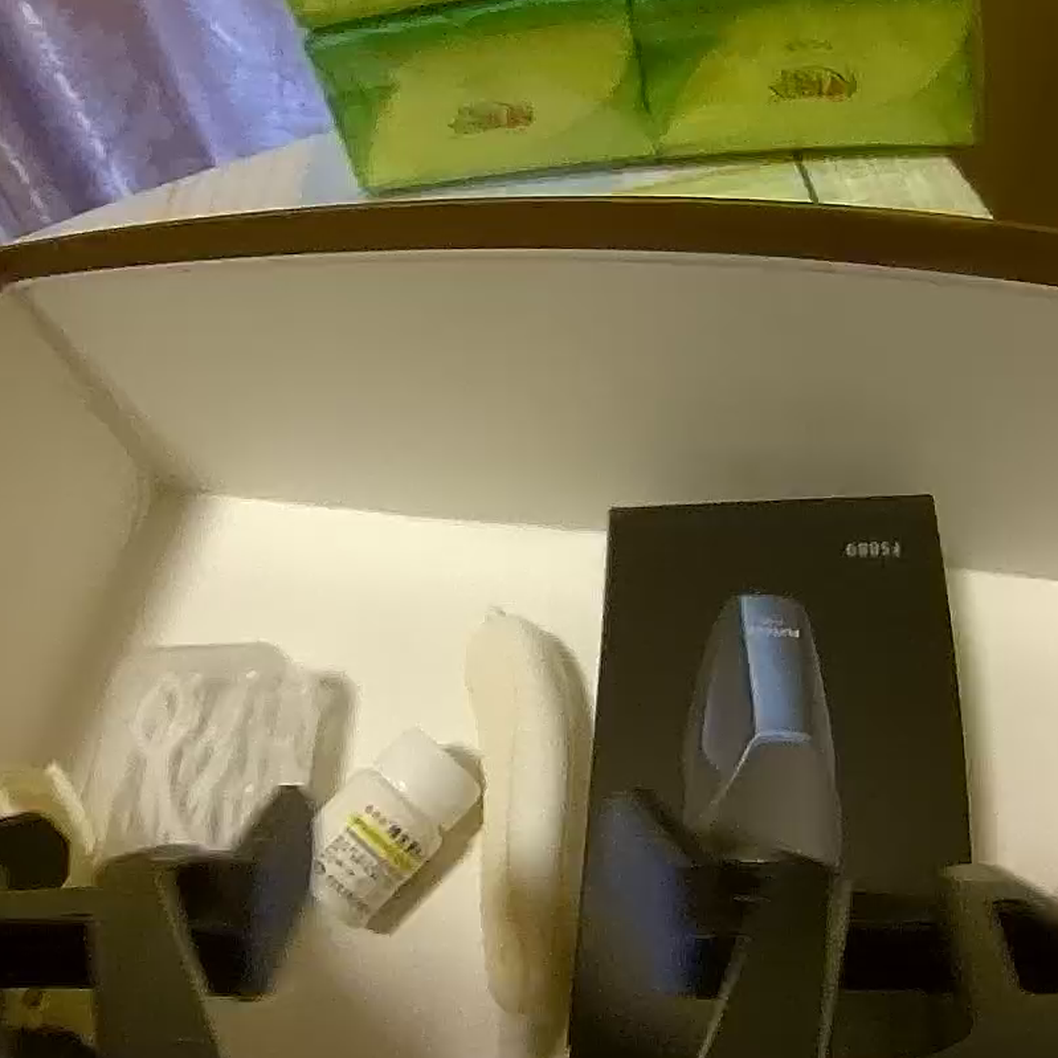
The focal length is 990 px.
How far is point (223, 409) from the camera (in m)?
0.286
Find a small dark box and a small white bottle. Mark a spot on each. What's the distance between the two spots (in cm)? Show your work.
Small dark box: pixel (776, 687), depth ≈ 20.0 cm
Small white bottle: pixel (393, 807), depth ≈ 23.3 cm
Difference across the image ≈ 8.9 cm
Depth difference = 23.3 − 20.0 = 3.3 cm
Distance = √(difference across the image² + depth difference²) = √(8.9² + 3.3²) = 9.5 cm
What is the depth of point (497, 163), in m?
0.386
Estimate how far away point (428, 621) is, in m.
0.285
